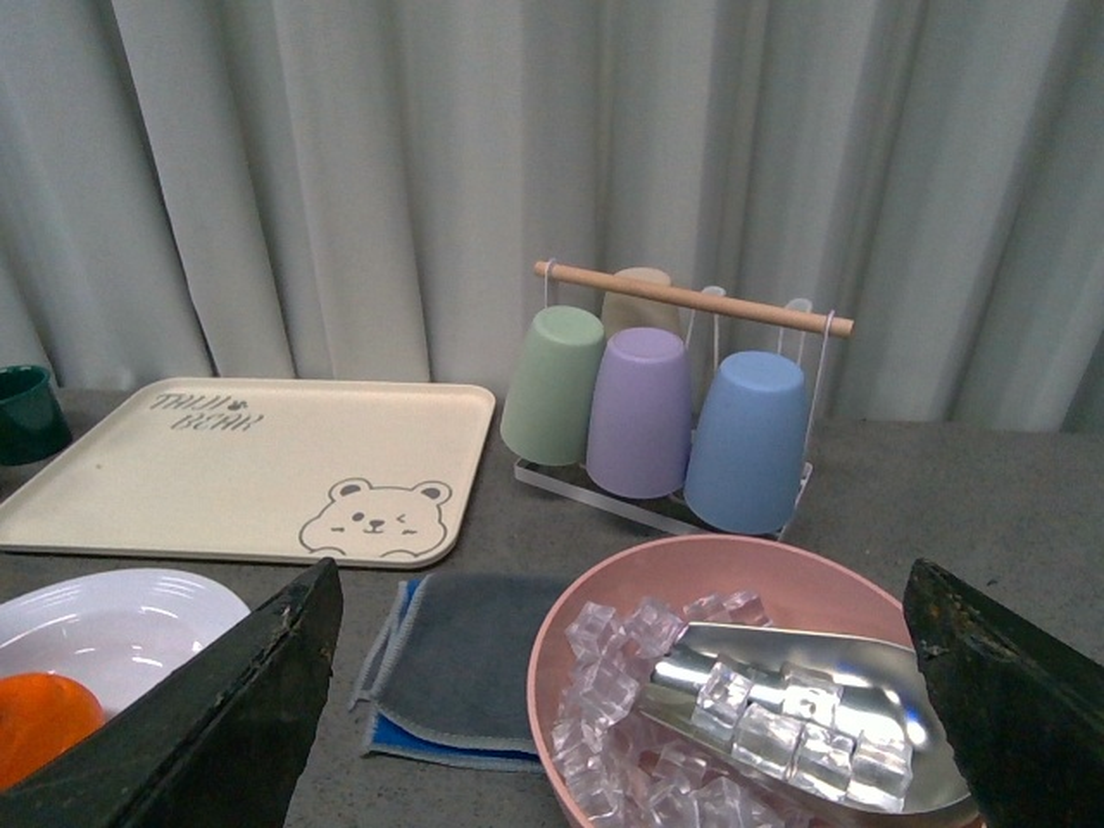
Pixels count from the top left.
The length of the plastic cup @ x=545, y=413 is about 120mm.
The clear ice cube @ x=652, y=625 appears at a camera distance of 359mm.
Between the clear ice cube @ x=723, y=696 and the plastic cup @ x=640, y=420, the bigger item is the plastic cup.
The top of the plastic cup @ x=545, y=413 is 162mm above the work surface.
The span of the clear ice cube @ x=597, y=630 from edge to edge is 29mm.
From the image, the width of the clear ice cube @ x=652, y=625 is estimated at 25mm.
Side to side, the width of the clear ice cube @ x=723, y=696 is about 20mm.
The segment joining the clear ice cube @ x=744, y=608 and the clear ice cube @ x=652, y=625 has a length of 56mm.
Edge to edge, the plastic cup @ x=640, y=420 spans 67mm.
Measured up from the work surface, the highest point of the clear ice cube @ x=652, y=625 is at 82mm.
